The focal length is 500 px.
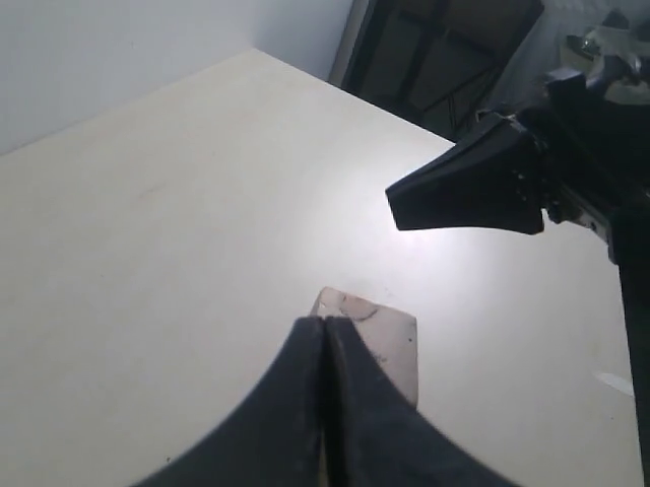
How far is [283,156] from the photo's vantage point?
67.9cm

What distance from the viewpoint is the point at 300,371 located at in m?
0.09

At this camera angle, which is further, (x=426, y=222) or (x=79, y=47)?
(x=79, y=47)

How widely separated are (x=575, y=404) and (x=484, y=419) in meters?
0.11

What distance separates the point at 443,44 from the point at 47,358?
2808mm

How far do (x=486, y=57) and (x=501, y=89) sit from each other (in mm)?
716

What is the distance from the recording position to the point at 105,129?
606 millimetres

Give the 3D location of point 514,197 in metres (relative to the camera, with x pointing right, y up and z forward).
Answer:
(0.091, 0.011, 0.240)

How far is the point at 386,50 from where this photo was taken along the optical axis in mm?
2686

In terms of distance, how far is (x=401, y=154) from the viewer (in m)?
0.79

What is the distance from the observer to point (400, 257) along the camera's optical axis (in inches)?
23.14

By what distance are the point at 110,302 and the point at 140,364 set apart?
6.6 cm

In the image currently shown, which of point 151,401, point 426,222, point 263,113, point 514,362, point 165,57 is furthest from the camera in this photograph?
point 263,113

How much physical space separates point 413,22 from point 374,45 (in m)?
0.85

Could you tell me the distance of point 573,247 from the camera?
2.375ft

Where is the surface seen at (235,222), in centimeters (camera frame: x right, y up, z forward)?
(-9.6, -0.2, 54.8)

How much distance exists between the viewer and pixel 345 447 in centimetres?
7.0

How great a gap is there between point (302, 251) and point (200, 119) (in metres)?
0.27

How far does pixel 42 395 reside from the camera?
35.2cm

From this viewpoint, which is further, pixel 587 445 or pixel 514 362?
pixel 514 362

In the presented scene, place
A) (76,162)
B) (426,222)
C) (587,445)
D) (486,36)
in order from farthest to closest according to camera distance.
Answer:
(486,36) → (76,162) → (587,445) → (426,222)

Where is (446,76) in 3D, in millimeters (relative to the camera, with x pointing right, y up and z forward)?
(699, 818, 2843)

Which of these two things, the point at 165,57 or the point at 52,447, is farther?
the point at 165,57
